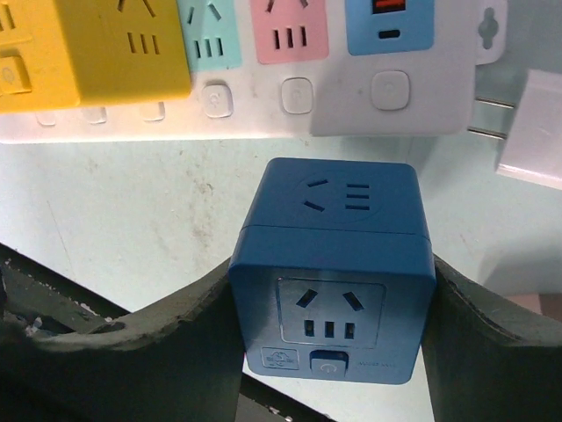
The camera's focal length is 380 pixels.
(1) For a robot that picked up the yellow adapter @ (55, 53), which way would it carry it to reach the power strip @ (386, 85), left or right in the frame?
Solution: Right.
(2) Which way does the blue cube plug @ (332, 270) have to go in the picture to reach the yellow adapter @ (55, 53)? Up or down?
Solution: Up.
(3) In the photo, does the yellow adapter @ (55, 53) lie right or left of the blue cube plug @ (332, 270)?
Solution: Left.
(4) From what you can see on screen, is the blue cube plug @ (332, 270) up or down from the power strip @ (386, 85)?
Solution: Down.
(5) Which way does the blue cube plug @ (332, 270) need to move relative to the camera to reach the power strip @ (386, 85), farther or closer?
Solution: Farther.
(6) Is the width of the blue cube plug @ (332, 270) shorter than 10 cm? Reply YES or NO.
Solution: YES.
